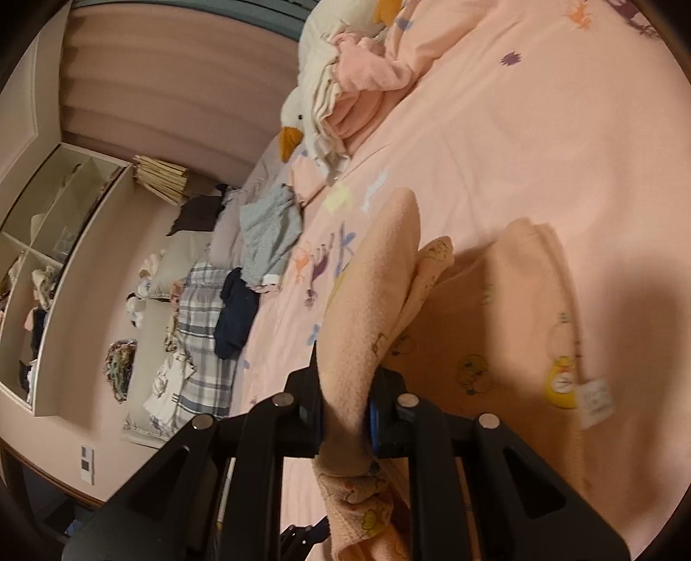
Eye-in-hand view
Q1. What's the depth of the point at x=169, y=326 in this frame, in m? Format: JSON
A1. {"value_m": 0.95}

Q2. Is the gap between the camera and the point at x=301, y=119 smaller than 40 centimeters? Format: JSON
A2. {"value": false}

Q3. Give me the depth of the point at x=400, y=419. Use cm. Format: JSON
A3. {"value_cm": 7}

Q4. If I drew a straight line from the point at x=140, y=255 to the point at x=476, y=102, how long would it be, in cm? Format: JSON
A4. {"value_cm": 179}

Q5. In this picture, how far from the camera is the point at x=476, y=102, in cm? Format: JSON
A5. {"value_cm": 21}

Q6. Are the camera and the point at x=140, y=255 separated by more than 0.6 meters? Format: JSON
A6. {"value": true}

